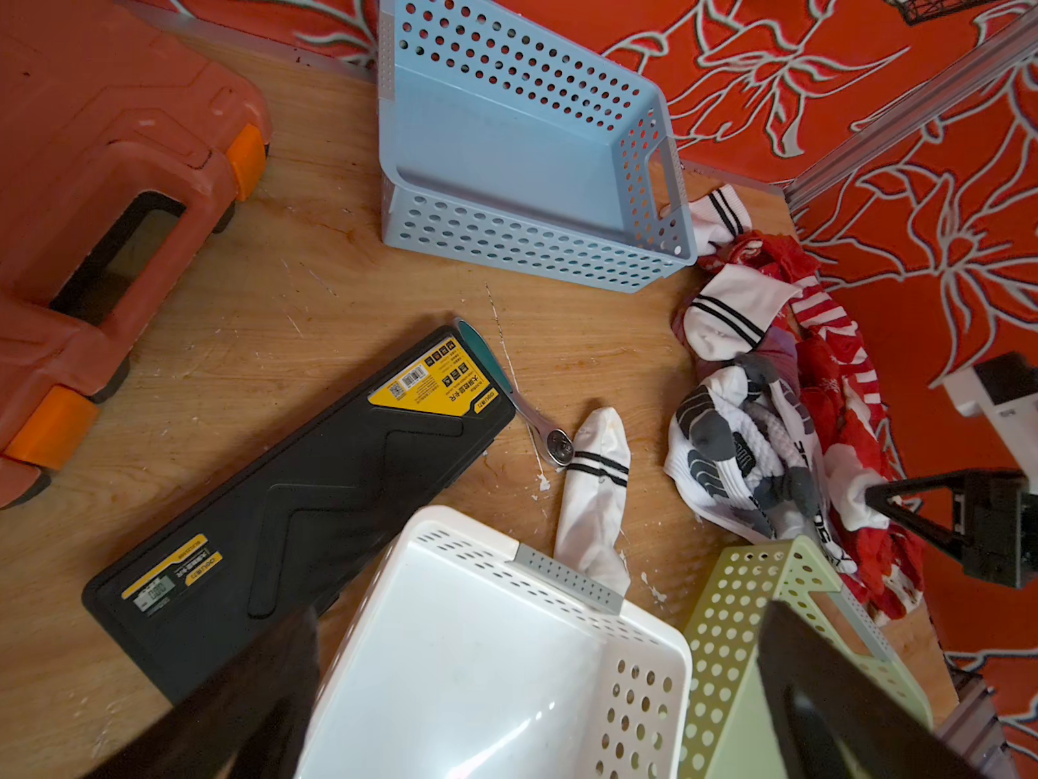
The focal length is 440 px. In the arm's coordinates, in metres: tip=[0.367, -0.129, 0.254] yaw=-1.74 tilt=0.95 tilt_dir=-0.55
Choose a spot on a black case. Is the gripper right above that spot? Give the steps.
Black case: at (309, 500)
Spot straight below the gripper: (372, 586)
Gap right in the picture ≈ -0.045 m
Gap up in the picture ≈ 0.046 m
Picture right, in the arm's axes = (cos(yaw), sin(yaw)) = (cos(-1.74), sin(-1.74)) = (-0.168, -0.986)
Picture up, in the arm's axes = (-sin(yaw), cos(yaw)) = (0.986, -0.168)
Move = gap right * picture right + gap up * picture up = -0.045 * (-0.168, -0.986) + 0.046 * (0.986, -0.168) = (0.053, 0.037) m
Target = tip + move = (0.367, -0.129) + (0.053, 0.037) = (0.420, -0.092) m
Distance to move = sqrt(0.053^2 + 0.037^2) = 0.065 m
Lined up (within 0.02 m)? 0.065 >= 0.02, so no
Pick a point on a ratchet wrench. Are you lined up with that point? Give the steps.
Ratchet wrench: at (539, 417)
Spot straight below the gripper: (372, 586)
Gap right in the picture ≈ 0.119 m
Gap up in the picture ≈ 0.120 m
Picture right, in the arm's axes = (cos(yaw), sin(yaw)) = (cos(-1.74), sin(-1.74)) = (-0.168, -0.986)
Picture up, in the arm's axes = (-sin(yaw), cos(yaw)) = (0.986, -0.168)
Move = gap right * picture right + gap up * picture up = 0.119 * (-0.168, -0.986) + 0.120 * (0.986, -0.168) = (0.098, -0.137) m
Target = tip + move = (0.367, -0.129) + (0.098, -0.137) = (0.465, -0.266) m
Distance to move = sqrt(0.098^2 + (-0.137)^2) = 0.168 m
Lined up (within 0.02 m)? 0.168 >= 0.02, so no
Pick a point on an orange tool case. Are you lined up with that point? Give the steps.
Orange tool case: at (41, 269)
Spot straight below the gripper: (372, 586)
Gap right in the picture ≈ -0.181 m
Gap up in the picture ≈ 0.138 m
Picture right, in the arm's axes = (cos(yaw), sin(yaw)) = (cos(-1.74), sin(-1.74)) = (-0.168, -0.986)
Picture up, in the arm's axes = (-sin(yaw), cos(yaw)) = (0.986, -0.168)
Move = gap right * picture right + gap up * picture up = -0.181 * (-0.168, -0.986) + 0.138 * (0.986, -0.168) = (0.166, 0.155) m
Target = tip + move = (0.367, -0.129) + (0.166, 0.155) = (0.533, 0.026) m
Distance to move = sqrt(0.166^2 + 0.155^2) = 0.227 m
Lined up (within 0.02 m)? 0.227 >= 0.02, so no
